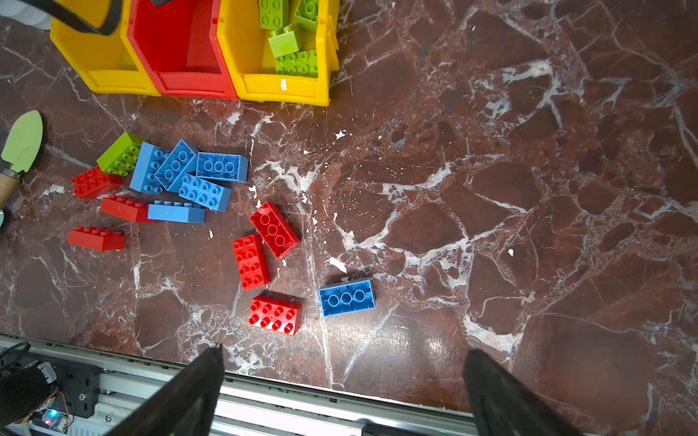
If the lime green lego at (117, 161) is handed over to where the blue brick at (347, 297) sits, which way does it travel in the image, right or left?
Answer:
right
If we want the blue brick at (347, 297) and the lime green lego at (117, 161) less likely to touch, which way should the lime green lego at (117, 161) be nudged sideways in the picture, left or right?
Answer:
left
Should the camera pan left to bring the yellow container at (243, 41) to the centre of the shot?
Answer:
yes
